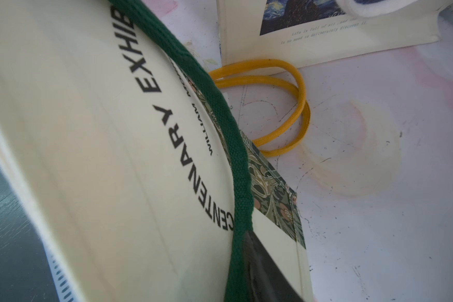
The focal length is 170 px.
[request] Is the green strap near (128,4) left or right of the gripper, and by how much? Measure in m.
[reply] 0.036 metres to the left
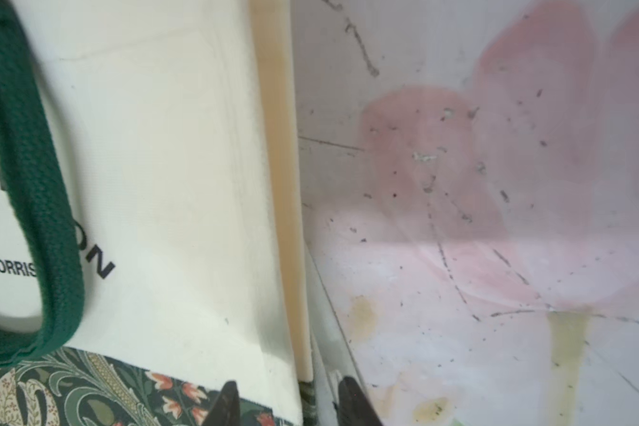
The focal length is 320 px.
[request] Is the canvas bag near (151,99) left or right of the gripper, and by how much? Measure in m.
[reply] 0.036 metres to the left
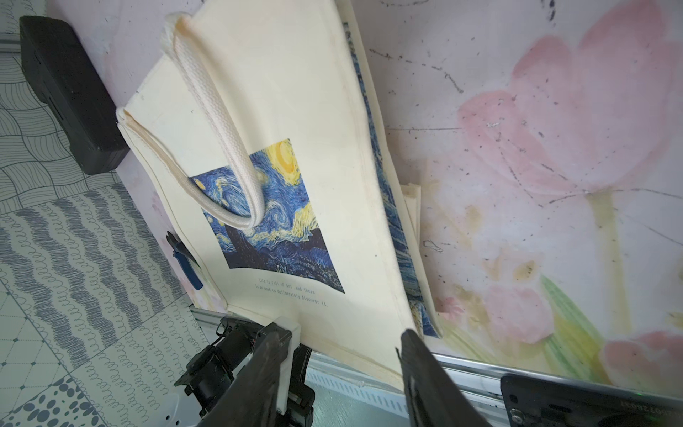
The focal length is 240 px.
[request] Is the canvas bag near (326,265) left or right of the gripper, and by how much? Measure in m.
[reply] 0.013 metres to the left
